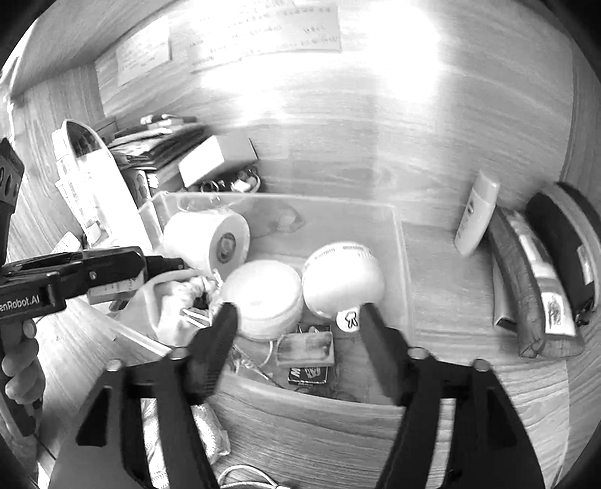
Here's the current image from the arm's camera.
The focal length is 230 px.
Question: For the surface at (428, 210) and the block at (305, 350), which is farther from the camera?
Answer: The surface at (428, 210).

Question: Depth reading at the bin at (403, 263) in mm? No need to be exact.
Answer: 134 mm.

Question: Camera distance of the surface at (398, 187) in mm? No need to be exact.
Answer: 259 mm.

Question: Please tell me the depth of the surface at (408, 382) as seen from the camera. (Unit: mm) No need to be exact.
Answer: 60 mm.

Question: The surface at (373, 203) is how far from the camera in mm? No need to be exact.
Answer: 187 mm.

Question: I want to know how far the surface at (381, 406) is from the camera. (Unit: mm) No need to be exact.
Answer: 76 mm.

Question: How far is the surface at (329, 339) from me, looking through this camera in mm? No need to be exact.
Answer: 151 mm.

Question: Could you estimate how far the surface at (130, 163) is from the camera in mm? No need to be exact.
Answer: 206 mm.

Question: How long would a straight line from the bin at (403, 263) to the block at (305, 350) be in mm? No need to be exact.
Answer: 87 mm.

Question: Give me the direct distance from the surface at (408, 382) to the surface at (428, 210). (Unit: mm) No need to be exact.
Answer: 260 mm.

